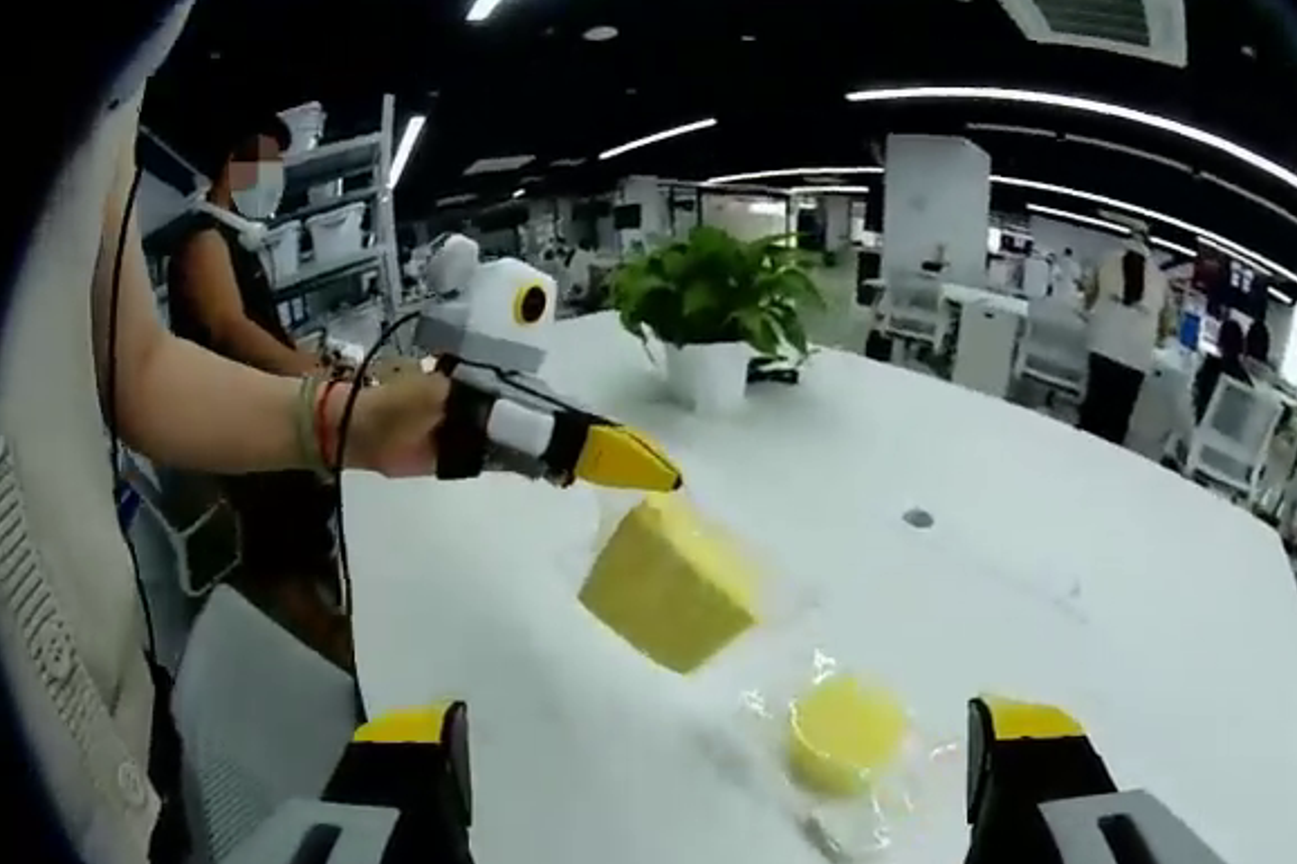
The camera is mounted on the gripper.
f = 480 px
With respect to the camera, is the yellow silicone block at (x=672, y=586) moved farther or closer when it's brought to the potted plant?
Farther
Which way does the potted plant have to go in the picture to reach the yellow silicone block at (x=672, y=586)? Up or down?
Down
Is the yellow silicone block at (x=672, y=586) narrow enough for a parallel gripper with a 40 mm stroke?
No
